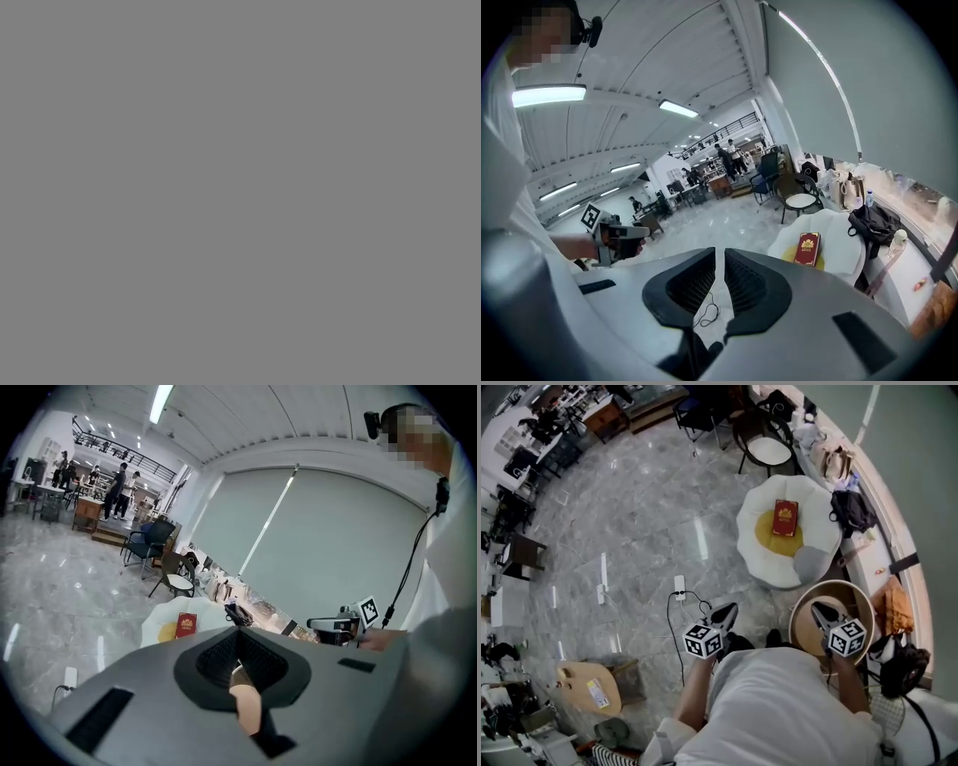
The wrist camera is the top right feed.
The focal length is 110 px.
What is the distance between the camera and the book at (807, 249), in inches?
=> 28.3 inches
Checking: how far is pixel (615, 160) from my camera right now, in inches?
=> 114.0 inches
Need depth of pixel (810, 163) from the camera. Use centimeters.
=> 143.2 centimeters
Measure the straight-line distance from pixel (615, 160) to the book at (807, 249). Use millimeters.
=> 4832 millimeters
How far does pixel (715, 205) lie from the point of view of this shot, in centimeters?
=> 366.2 centimeters
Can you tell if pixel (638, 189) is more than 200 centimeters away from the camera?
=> yes
